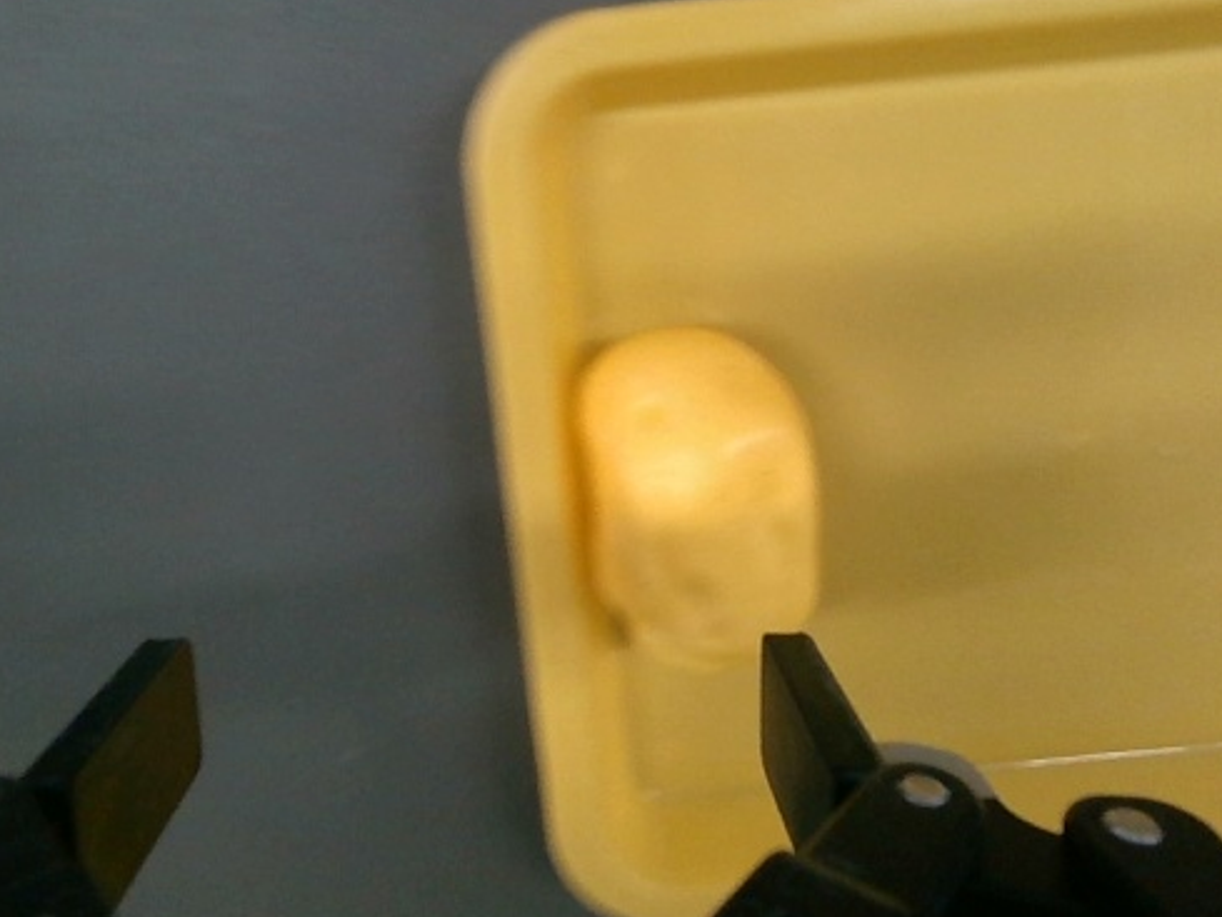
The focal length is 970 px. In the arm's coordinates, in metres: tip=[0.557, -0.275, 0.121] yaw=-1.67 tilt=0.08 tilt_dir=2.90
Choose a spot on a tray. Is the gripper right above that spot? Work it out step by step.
Tray: at (1035, 171)
Going straight down, the gripper lands at: (507, 507)
Error right in the image ≈ 0.145 m
Error up in the image ≈ 0.086 m
Image right, in the arm's axes = (cos(yaw), sin(yaw)) = (cos(-1.67), sin(-1.67)) = (-0.099, -0.995)
Image up, in the arm's axes = (-sin(yaw), cos(yaw)) = (0.995, -0.099)
Move = error right × image right + error up × image up = 0.145 × (-0.099, -0.995) + 0.086 × (0.995, -0.099) = (0.071, -0.153) m
Goal = tip + move = (0.557, -0.275) + (0.071, -0.153) = (0.628, -0.428) m
Distance to move = √(0.071² + (-0.153)²) = 0.169 m
Lined up (within 0.02 m)? 0.169 ≥ 0.02, so no
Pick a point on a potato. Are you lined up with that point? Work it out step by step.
Potato: at (698, 495)
Going straight down, the gripper lands at: (507, 507)
Error right in the image ≈ 0.047 m
Error up in the image ≈ 0.010 m
Image right, in the arm's axes = (cos(yaw), sin(yaw)) = (cos(-1.67), sin(-1.67)) = (-0.099, -0.995)
Image up, in the arm's axes = (-sin(yaw), cos(yaw)) = (0.995, -0.099)
Move = error right × image right + error up × image up = 0.047 × (-0.099, -0.995) + 0.010 × (0.995, -0.099) = (0.005, -0.048) m
Goal = tip + move = (0.557, -0.275) + (0.005, -0.048) = (0.562, -0.323) m
Distance to move = √(0.005² + (-0.048)²) = 0.048 m
Lined up (within 0.02 m)? 0.048 ≥ 0.02, so no
